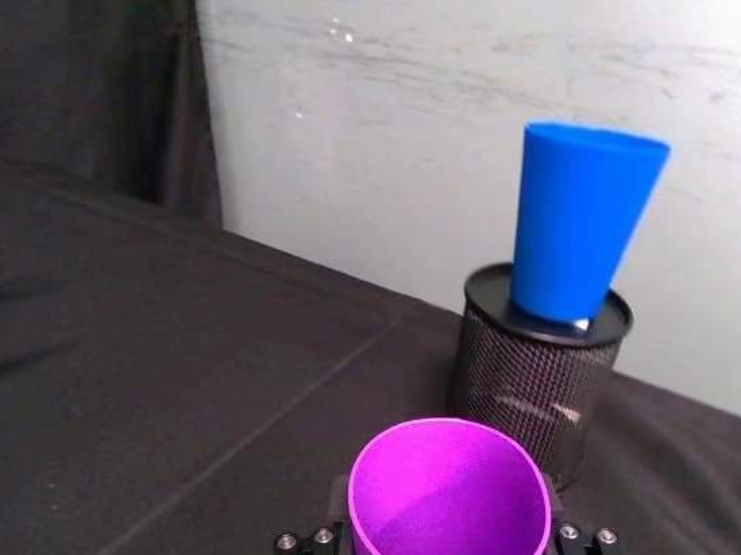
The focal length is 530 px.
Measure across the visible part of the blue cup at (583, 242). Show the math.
Actual size ≈ 9.5 cm
Edges: (573, 322), (598, 129)
Size in pixels = √((598 − 573)² + (322 − 129)²) = 195 px
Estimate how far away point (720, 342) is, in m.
0.600
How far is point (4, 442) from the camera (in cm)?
27.2
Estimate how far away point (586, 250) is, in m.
0.229
